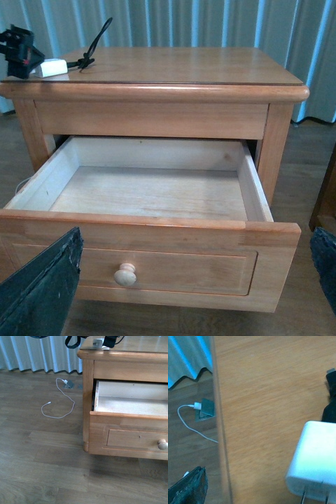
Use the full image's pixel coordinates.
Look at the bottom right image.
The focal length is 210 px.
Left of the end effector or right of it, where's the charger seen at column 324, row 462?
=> Right.
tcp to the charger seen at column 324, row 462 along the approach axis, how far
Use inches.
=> Around 0.8 inches.
